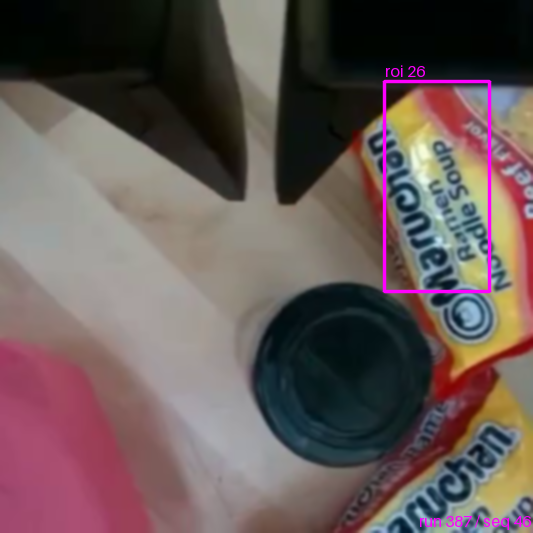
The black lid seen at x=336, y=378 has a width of four centimetres.
